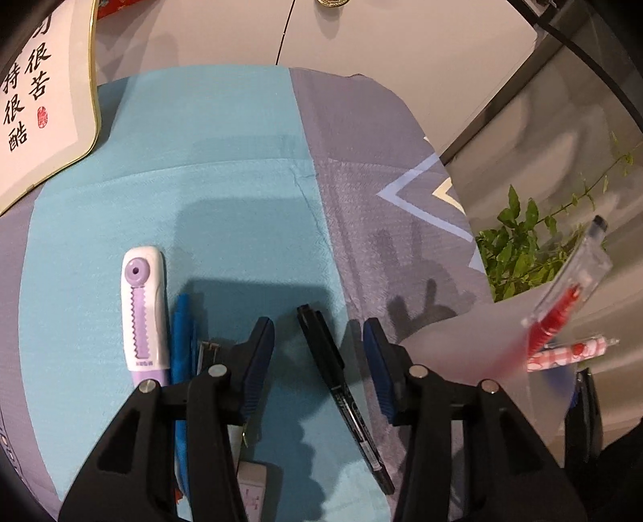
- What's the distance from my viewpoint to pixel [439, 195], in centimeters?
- 21.2 cm
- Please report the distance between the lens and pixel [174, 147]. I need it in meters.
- 0.149 m
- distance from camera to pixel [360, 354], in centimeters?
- 13.8 cm
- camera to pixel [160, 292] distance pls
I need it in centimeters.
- 10.7 cm
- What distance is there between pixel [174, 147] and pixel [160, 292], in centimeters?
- 11.7 cm
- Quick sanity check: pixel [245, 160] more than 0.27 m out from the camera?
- nope
